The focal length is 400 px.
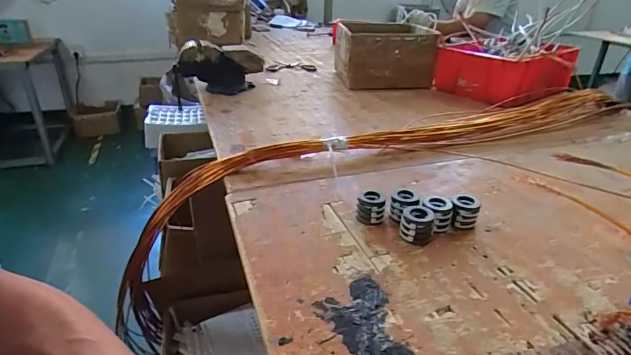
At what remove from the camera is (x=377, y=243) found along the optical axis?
612 mm

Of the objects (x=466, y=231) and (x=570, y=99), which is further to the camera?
(x=570, y=99)

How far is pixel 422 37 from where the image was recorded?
1.45 m

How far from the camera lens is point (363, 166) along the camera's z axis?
881 millimetres

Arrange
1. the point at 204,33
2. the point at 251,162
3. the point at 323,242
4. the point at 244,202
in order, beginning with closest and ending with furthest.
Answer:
the point at 323,242 → the point at 244,202 → the point at 251,162 → the point at 204,33

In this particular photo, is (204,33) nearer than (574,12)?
No

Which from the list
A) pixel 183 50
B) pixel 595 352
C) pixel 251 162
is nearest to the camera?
pixel 595 352

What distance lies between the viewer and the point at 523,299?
0.52 meters

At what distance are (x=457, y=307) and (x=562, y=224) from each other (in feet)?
1.04

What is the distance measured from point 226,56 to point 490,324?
1.19m

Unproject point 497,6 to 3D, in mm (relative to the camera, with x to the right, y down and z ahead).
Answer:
(989, -929, 2178)

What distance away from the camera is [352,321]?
47.8cm

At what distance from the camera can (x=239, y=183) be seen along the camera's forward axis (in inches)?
31.12

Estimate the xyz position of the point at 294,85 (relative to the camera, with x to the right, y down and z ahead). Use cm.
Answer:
(-7.5, -33.3, 145.3)

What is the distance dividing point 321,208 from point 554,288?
366mm

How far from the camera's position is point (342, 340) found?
45.3cm

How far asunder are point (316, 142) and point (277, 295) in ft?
1.36

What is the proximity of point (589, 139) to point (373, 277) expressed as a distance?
87.8 cm

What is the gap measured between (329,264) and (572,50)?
1.30 m

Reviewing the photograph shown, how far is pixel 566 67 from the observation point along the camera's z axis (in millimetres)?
1372

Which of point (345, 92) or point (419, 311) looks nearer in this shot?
point (419, 311)

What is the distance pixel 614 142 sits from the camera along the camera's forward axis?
1.06 m

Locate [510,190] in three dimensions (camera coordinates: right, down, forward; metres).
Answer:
(0.385, 0.025, 0.791)
